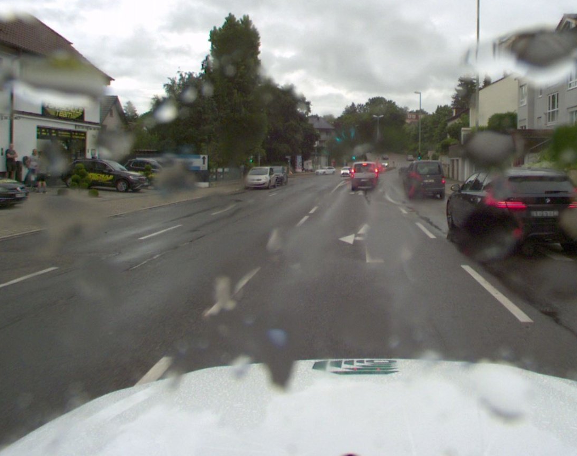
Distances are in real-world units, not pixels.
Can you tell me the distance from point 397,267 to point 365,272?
61 cm

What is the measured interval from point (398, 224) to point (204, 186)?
973 inches

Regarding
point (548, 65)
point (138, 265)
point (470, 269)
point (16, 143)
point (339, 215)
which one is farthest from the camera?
point (548, 65)

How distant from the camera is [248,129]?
155 ft

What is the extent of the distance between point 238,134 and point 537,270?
4135 centimetres

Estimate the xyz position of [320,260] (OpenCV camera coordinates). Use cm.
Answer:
(56, 50, 844)

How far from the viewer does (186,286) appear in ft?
23.4

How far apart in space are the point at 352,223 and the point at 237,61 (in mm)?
38709

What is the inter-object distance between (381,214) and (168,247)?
755cm

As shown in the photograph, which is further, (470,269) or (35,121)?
(35,121)

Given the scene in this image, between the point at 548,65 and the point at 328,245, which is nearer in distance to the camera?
the point at 328,245

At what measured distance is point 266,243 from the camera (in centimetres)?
1057

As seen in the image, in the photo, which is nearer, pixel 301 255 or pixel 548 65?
pixel 301 255

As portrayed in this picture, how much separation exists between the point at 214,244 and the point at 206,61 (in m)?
37.8

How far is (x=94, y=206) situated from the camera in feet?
63.4

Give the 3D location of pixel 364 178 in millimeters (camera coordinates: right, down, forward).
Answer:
(5008, -3142, 32597)

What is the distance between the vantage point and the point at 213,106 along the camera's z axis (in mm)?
41874

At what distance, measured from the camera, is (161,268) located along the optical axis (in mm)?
8338

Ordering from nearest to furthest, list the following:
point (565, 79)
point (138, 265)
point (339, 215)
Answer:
point (138, 265), point (339, 215), point (565, 79)

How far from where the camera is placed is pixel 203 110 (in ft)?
125

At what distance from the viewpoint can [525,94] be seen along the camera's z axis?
3872 cm

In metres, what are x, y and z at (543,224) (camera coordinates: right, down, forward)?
(4.06, -0.04, 7.80)

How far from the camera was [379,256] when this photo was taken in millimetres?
8657
